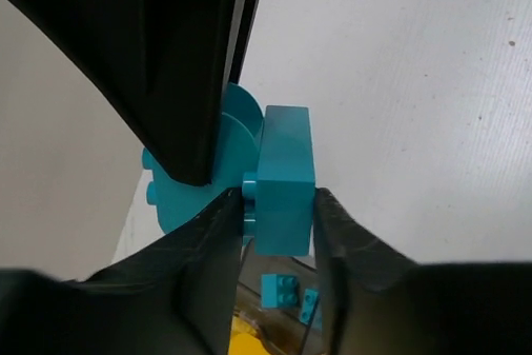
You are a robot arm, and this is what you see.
the teal-blue lego block at pixel (278,288) width estimate	0.04 m.
the teal-blue lego block at pixel (278,288) camera distance	0.40 m.
